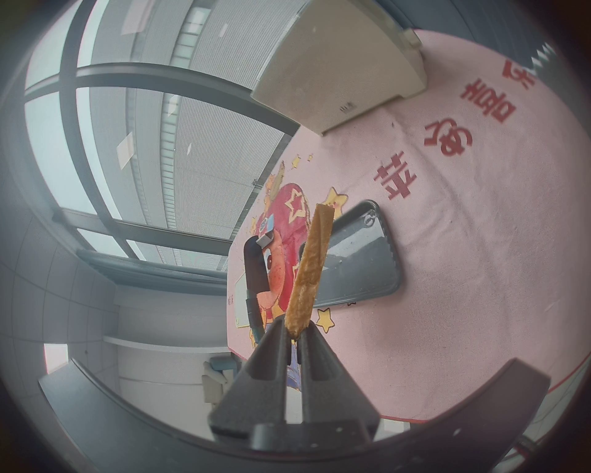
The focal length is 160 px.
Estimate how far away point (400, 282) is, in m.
0.136
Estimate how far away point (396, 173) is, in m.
0.157
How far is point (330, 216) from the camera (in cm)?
9.9
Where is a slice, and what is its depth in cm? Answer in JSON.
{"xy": [298, 314], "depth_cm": 7.6}
